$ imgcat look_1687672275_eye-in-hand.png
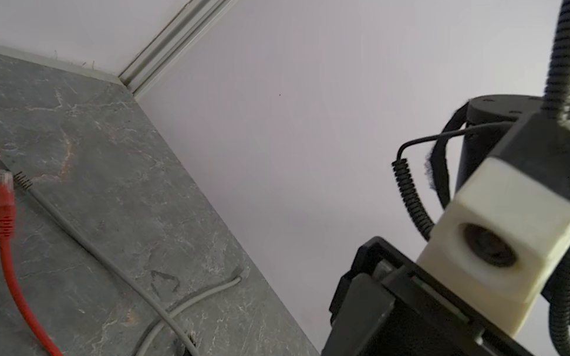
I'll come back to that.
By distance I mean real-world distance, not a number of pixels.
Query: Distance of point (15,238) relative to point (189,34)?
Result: roughly 48.4 cm
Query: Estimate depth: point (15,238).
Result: roughly 32.4 cm
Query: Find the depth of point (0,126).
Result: roughly 39.2 cm
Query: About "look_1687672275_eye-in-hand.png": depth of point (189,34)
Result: roughly 72.2 cm
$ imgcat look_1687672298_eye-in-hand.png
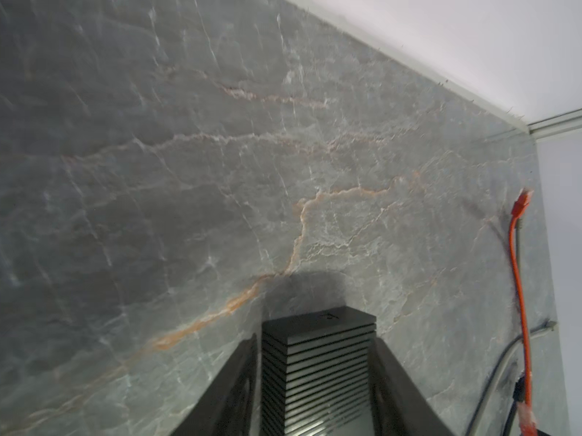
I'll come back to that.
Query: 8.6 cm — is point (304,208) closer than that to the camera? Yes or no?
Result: no
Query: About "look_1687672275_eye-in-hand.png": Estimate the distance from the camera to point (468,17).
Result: roughly 64.8 cm
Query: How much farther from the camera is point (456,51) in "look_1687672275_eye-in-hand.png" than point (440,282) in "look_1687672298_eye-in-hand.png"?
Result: 41.2 cm
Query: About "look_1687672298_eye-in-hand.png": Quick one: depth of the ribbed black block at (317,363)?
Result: roughly 12.6 cm
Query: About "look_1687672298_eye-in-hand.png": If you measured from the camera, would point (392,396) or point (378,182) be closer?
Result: point (392,396)
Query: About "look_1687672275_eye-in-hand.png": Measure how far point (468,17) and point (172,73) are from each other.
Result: roughly 50.7 cm
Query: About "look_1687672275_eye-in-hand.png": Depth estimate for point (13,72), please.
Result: roughly 46.3 cm
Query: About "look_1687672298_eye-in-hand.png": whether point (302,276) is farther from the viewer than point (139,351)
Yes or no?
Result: yes
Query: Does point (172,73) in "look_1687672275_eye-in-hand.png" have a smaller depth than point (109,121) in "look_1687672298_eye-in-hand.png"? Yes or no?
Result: no
